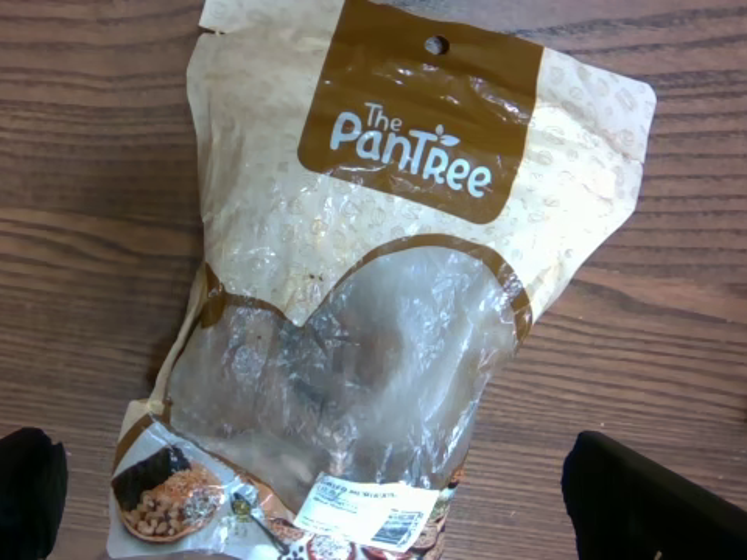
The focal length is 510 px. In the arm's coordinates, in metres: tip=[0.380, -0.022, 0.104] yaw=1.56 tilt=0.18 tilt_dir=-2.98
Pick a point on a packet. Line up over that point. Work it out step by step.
Packet: at (422, 150)
Going straight down, the gripper lands at: (304, 319)
Offset right in the picture ~ 0.036 m
Offset up in the picture ~ 0.055 m
Picture right, in the arm's axes = (cos(yaw), sin(yaw)) = (cos(1.56), sin(1.56)) = (0.011, 1.000)
Picture up, in the arm's axes = (-sin(yaw), cos(yaw)) = (-1.000, 0.011)
Move = offset right * picture right + offset up * picture up = 0.036 * (0.011, 1.000) + 0.055 * (-1.000, 0.011) = (-0.055, 0.037) m
Target = tip + move = (0.380, -0.022) + (-0.055, 0.037) = (0.325, 0.015) m
Length of the move = sqrt((-0.055)**2 + 0.037**2) = 0.066 m
Lined up before the move (within 0.02 m)? 0.066 >= 0.02, so no
